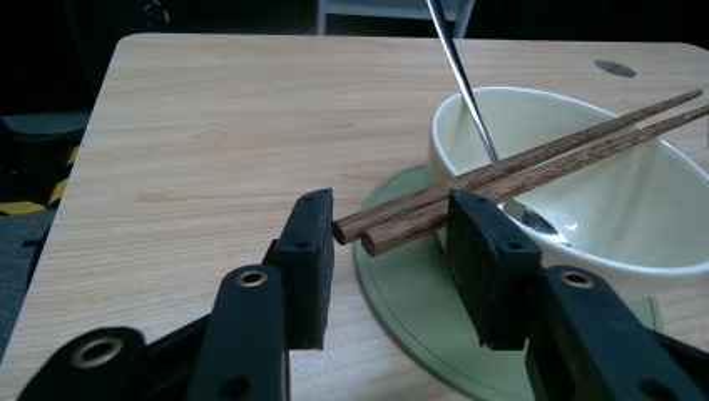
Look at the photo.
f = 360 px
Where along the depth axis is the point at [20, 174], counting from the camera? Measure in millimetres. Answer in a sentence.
The point at [20, 174] appears at a camera distance of 997 mm.
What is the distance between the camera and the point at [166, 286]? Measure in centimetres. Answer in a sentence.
In camera coordinates, the point at [166, 286] has a depth of 16.2 cm.
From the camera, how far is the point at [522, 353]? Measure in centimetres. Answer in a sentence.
The camera is separated from the point at [522, 353] by 15.6 cm.
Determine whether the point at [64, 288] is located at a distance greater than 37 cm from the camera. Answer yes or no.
no
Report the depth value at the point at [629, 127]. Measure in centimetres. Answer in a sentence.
The distance between the lens and the point at [629, 127] is 18.5 cm.
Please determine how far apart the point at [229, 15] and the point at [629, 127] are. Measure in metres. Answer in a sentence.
The point at [229, 15] and the point at [629, 127] sit about 1.623 m from each other.
